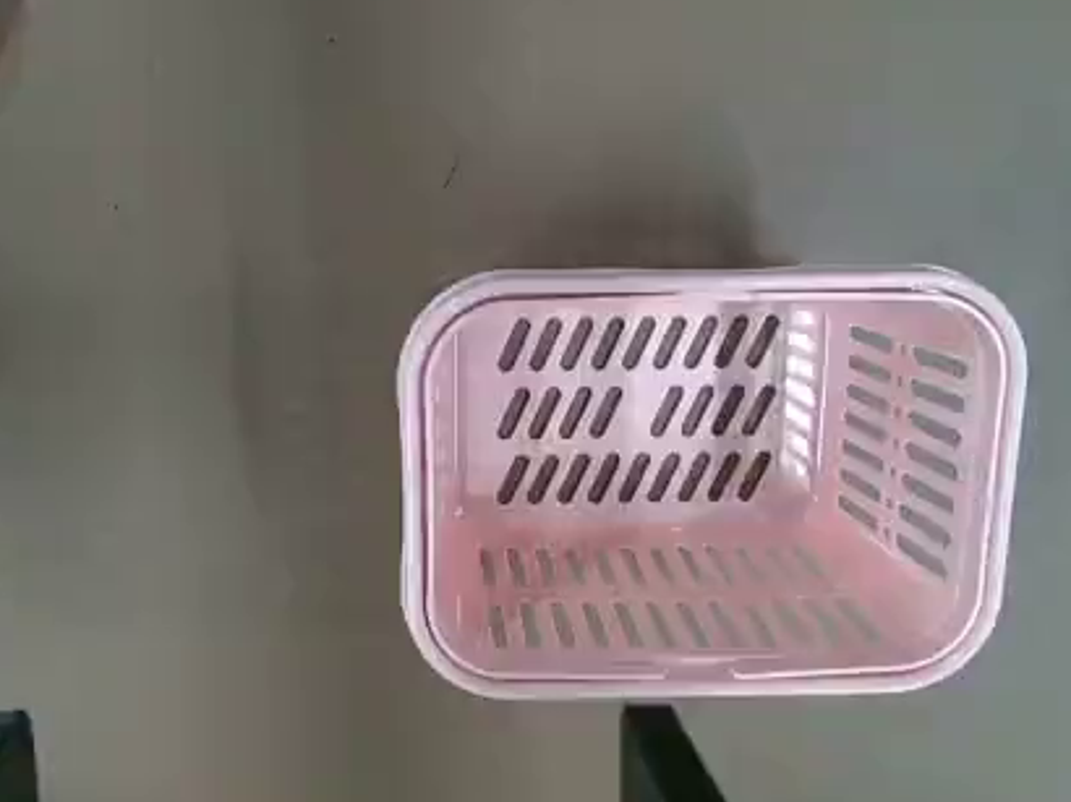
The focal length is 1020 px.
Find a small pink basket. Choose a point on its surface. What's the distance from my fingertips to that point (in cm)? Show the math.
Where the fingertips would meet: at (336, 714), depth ~ 15.6 cm
Small pink basket: at (693, 484), depth ~ 61.0 cm
Ahead = object depth - fingertip depth = 61.0 - 15.6 = 45.4 cm
Right of the fingertips ~ 19.0 cm
Down from the fingertips ~ 2.1 cm
Straight-line distance = sqrt(ahead**2 + right**2 + down**2) = sqrt(45.4**2 + 19.0**2 + 2.1**2) = 49.3 cm
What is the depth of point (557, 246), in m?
0.58
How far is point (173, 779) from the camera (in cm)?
65.7
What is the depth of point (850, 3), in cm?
55.2
